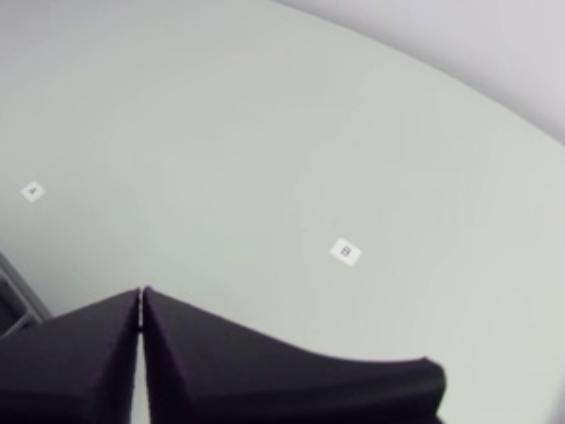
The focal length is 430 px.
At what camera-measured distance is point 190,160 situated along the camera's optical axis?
31.9 centimetres

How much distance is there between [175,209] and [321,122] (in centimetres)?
14.8

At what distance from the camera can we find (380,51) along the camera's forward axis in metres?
0.439

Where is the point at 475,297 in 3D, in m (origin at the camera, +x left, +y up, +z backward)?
(-0.138, -0.058, -0.272)

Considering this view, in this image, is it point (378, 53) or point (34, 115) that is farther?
point (378, 53)

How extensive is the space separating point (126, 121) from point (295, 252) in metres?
0.185

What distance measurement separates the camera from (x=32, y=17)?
0.460 metres

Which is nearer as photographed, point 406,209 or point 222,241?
point 222,241

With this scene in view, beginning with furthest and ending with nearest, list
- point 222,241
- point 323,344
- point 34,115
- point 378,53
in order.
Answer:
point 378,53, point 34,115, point 222,241, point 323,344

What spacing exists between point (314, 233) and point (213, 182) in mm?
83

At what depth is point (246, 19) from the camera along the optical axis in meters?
0.461

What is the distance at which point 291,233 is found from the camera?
28.9cm

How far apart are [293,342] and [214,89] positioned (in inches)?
9.42

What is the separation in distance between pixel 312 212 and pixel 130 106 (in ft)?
0.619

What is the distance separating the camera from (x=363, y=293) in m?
0.267

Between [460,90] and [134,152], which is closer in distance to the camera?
[134,152]

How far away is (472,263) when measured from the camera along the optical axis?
0.945 feet

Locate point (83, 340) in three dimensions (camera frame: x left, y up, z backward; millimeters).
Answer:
(30, -21, -59)

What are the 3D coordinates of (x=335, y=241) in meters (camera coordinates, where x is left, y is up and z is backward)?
(-0.036, -0.019, -0.288)

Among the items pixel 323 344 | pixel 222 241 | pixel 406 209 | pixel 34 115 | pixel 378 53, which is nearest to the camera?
pixel 323 344

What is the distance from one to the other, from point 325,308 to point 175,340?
0.204m

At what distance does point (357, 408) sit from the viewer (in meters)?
0.043

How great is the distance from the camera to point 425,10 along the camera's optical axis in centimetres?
41.0
